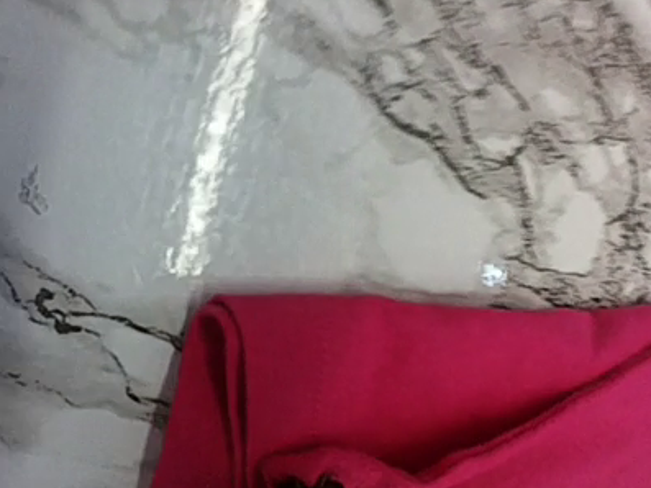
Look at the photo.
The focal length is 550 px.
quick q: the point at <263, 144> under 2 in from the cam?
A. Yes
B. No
B.
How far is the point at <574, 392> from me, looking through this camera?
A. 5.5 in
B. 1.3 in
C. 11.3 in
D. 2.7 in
A.
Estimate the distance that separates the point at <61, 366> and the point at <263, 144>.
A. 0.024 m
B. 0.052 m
B.
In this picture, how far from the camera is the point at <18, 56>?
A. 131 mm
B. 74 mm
B.
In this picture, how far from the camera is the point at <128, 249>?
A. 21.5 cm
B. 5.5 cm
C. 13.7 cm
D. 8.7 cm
D.
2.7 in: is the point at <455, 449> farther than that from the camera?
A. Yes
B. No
A.
